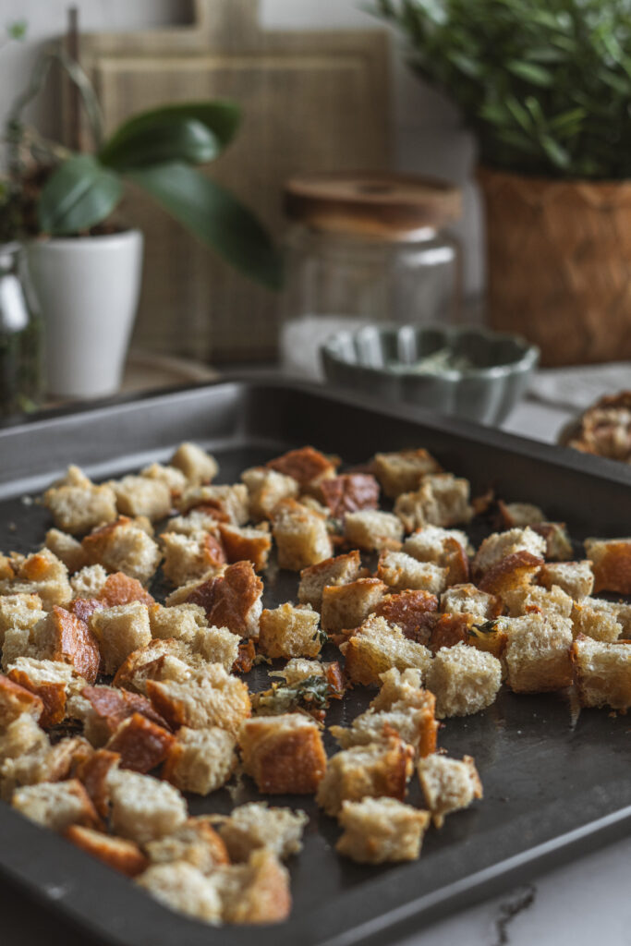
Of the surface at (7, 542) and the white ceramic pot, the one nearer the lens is the surface at (7, 542).
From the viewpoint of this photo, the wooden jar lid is 1094 mm away.
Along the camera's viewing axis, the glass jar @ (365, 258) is 1135 mm out.
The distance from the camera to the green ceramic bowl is 1017 mm.
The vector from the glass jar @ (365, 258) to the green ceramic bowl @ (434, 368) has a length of 142 mm.
